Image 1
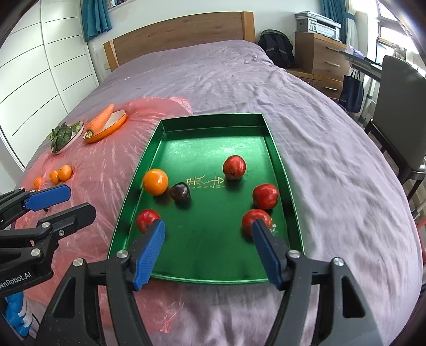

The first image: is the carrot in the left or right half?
left

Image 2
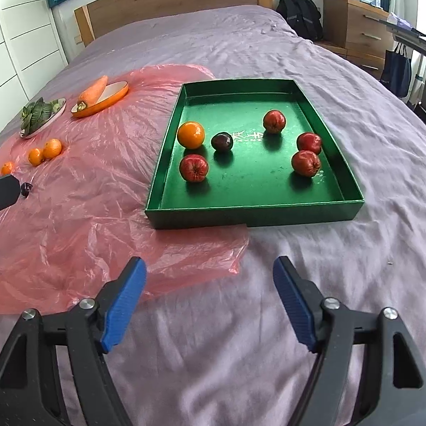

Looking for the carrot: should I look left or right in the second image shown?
left

